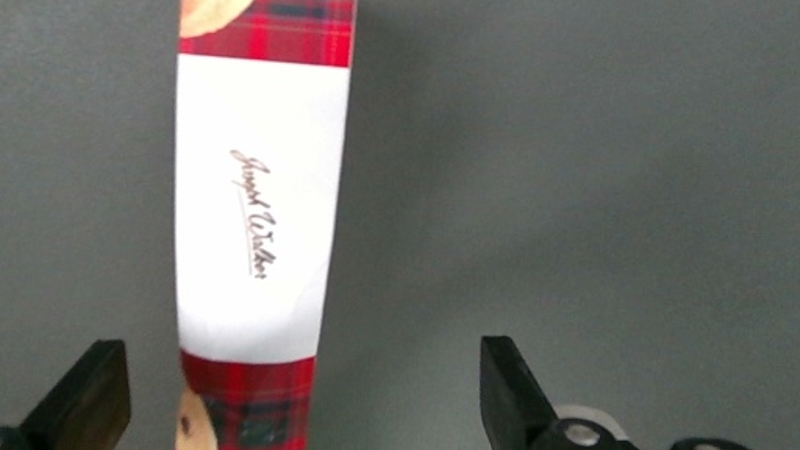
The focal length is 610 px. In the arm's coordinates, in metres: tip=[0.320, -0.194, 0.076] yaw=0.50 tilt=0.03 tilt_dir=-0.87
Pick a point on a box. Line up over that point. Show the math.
Box: at (258, 249)
Where the gripper would land: (298, 339)
Offset right in the picture ≈ -0.008 m
Offset up in the picture ≈ 0.032 m
Picture right, in the arm's axes = (cos(yaw), sin(yaw)) = (cos(0.50), sin(0.50)) = (0.878, 0.479)
Picture up, in the arm's axes = (-sin(yaw), cos(yaw)) = (-0.479, 0.878)
Move = offset right * picture right + offset up * picture up = -0.008 * (0.878, 0.479) + 0.032 * (-0.479, 0.878) = (-0.022, 0.024) m
New position = tip + move = (0.320, -0.194) + (-0.022, 0.024) = (0.298, -0.170) m
Length of the move = sqrt((-0.022)^2 + 0.024^2) = 0.033 m
Lined up already (within 0.02 m)? 0.033 >= 0.02, so no
